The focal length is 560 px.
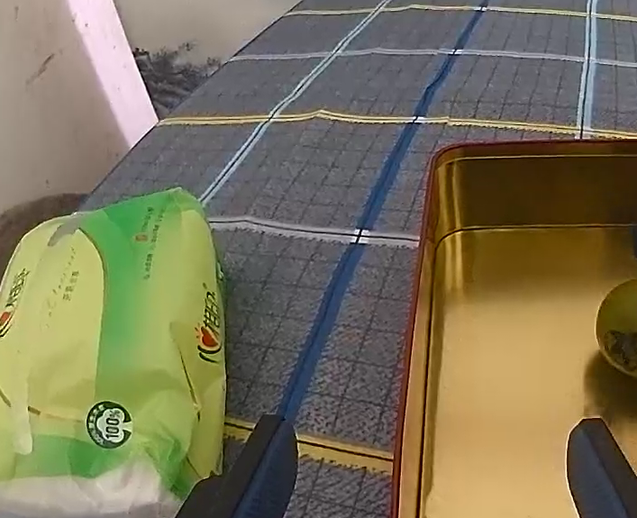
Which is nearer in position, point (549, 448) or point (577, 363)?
point (549, 448)

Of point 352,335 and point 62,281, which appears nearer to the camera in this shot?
point 62,281

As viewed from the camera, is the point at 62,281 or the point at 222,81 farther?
the point at 222,81

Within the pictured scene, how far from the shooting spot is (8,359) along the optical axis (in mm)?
171

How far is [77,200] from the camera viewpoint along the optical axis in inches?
36.75

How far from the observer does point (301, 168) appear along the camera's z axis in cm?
32.2

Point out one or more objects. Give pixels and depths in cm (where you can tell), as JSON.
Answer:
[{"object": "tin", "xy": [418, 483]}, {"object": "grey plaid cloth", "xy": [517, 78], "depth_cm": 35.3}, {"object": "green tissue pack", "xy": [103, 348], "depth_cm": 17.1}]

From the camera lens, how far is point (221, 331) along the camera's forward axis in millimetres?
212

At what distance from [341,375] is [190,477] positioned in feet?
0.240

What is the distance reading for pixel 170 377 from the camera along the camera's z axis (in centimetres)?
17.6

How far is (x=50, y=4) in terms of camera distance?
81.8cm

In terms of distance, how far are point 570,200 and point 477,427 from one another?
11.1cm

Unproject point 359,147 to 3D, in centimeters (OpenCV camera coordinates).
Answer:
(2.4, -6.7, 32.7)

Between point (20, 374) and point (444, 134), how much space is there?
10.15 inches

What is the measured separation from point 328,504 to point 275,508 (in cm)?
8.6

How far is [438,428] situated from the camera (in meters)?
0.184

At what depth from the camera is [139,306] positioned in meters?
0.185

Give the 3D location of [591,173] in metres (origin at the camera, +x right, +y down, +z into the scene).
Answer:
(0.115, -0.038, 0.213)
